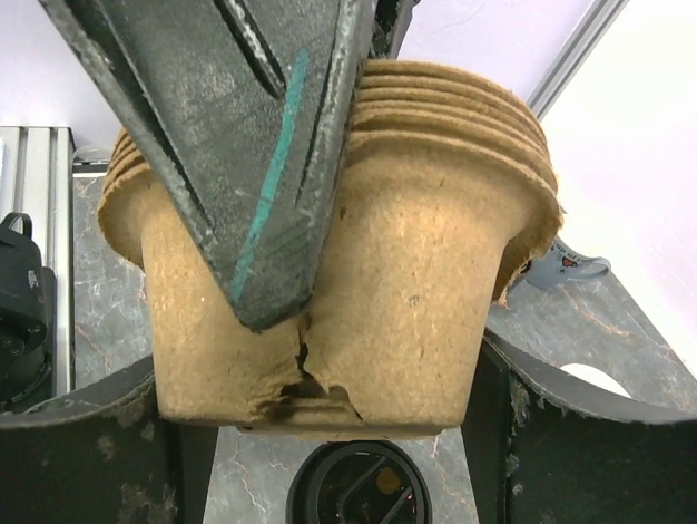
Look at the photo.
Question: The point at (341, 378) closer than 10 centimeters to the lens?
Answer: Yes

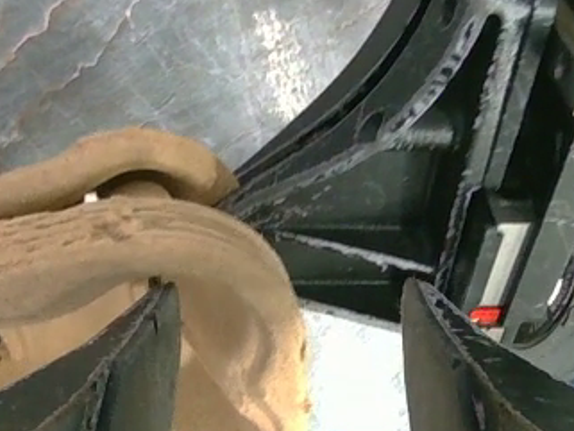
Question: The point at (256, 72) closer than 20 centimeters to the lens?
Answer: No

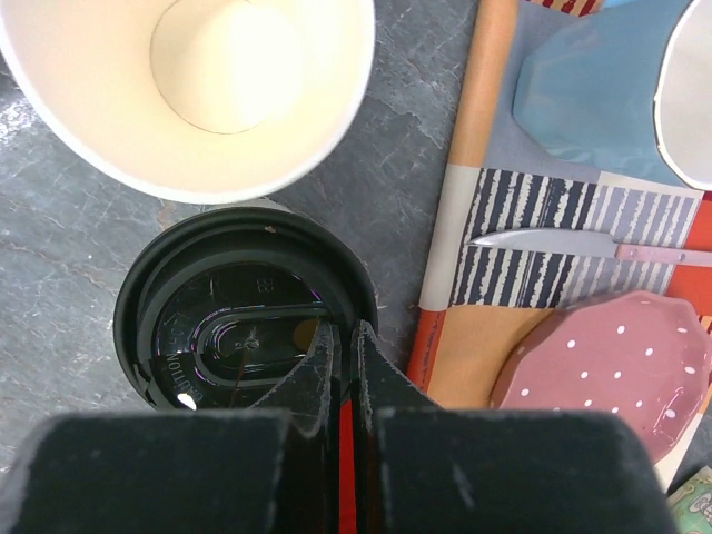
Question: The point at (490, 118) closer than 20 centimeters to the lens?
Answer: No

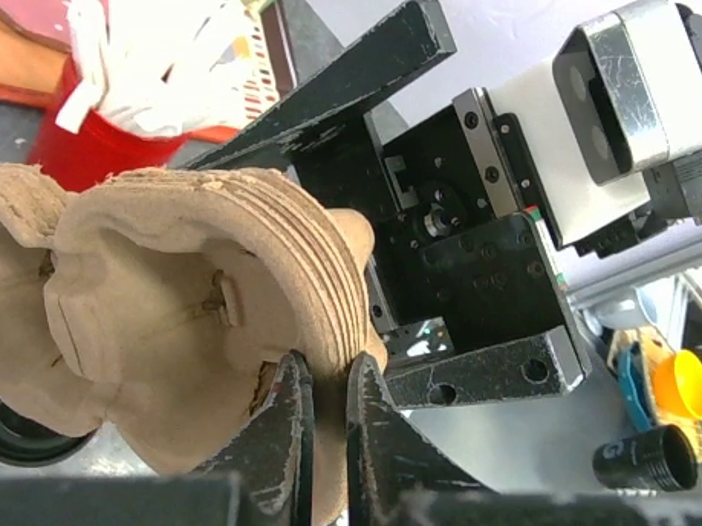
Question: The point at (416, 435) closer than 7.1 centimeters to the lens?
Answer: No

